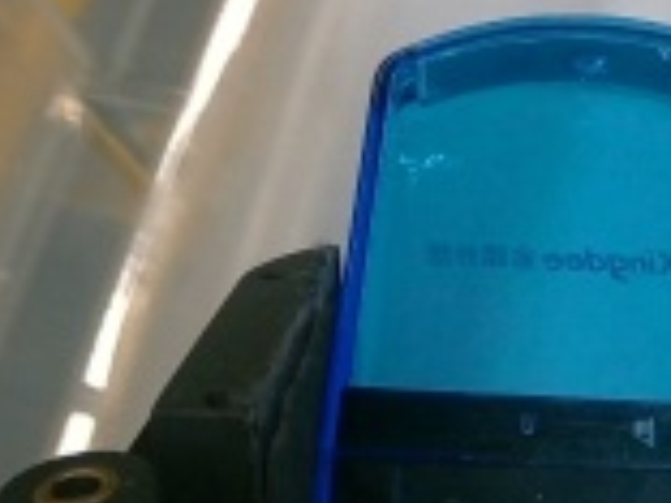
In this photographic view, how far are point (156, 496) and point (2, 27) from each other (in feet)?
0.514

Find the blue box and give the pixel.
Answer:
[578, 294]

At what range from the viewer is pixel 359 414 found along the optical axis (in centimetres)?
8.3

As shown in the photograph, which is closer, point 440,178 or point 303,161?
point 440,178

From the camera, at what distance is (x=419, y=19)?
0.376 meters

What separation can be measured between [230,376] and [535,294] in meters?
0.028

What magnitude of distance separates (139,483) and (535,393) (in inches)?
1.32

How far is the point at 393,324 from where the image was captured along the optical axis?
8.5 cm

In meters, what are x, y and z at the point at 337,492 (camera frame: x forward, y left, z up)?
(0.081, 0.000, -0.021)

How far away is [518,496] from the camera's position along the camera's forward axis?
7.8cm

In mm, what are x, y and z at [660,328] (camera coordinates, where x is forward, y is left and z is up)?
(81, -29, -7)

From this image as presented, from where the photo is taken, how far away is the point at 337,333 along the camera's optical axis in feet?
0.284

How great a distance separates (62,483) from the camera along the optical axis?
72mm

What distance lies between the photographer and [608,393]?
0.080 metres

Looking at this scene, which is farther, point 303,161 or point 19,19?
point 303,161

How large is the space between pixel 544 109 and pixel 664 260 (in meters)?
0.019

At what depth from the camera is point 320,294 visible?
8.9cm

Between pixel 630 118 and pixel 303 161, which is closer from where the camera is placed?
pixel 630 118
